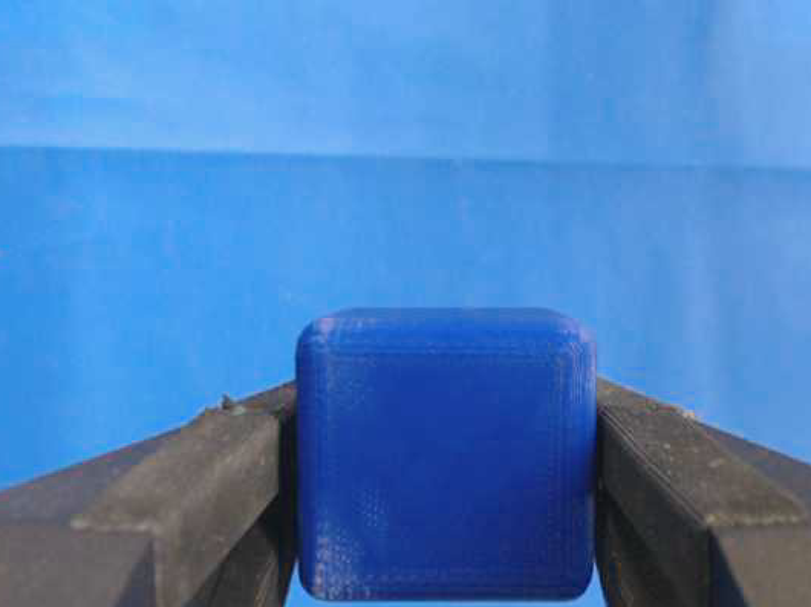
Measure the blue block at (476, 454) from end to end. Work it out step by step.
Actual size ≈ 4.1 cm
Edge pixels: (296, 454), (596, 454)
Size in the image = 596 − 296 = 300 px
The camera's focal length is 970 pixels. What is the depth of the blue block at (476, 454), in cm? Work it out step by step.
Depth = focal length × actual size / size in the image = 970 × 4.1 / 300 = 13.3 cm
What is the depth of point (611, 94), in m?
0.352
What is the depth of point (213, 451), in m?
0.119
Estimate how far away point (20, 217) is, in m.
0.339
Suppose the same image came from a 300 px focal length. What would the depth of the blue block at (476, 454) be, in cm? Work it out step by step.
Depth = focal length × actual size / size in the image = 300 × 4.1 / 300 = 4.1 cm
